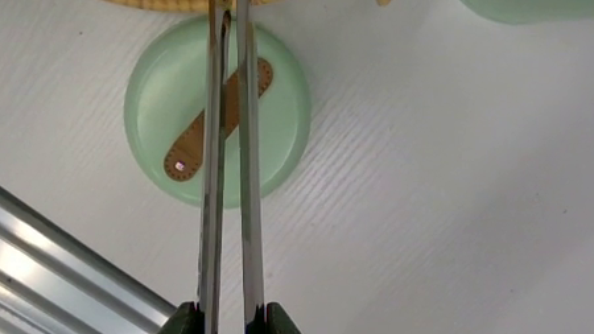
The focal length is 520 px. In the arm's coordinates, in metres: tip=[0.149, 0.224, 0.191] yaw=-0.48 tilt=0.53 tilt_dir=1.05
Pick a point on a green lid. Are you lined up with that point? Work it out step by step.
Green lid: at (165, 94)
Spot straight below the gripper: (225, 180)
Error right in the image ~ -0.033 m
Error up in the image ~ 0.047 m
Image right, in the arm's axes = (cos(yaw), sin(yaw)) = (cos(-0.48), sin(-0.48)) = (0.887, -0.462)
Image up, in the arm's axes = (-sin(yaw), cos(yaw)) = (0.462, 0.887)
Move = error right * image right + error up * image up = -0.033 * (0.887, -0.462) + 0.047 * (0.462, 0.887) = (-0.008, 0.057) m
New position = tip + move = (0.149, 0.224) + (-0.008, 0.057) = (0.141, 0.281) m
Length of the move = sqrt((-0.008)**2 + 0.057**2) = 0.058 m
Lined up (within 0.02 m)? 0.058 >= 0.02, so no
